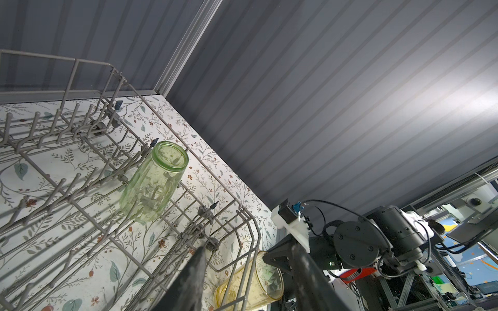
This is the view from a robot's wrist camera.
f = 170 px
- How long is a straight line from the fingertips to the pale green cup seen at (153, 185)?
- 250 mm.
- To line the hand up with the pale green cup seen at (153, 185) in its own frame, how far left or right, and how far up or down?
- 158 mm to the left, 85 mm down.
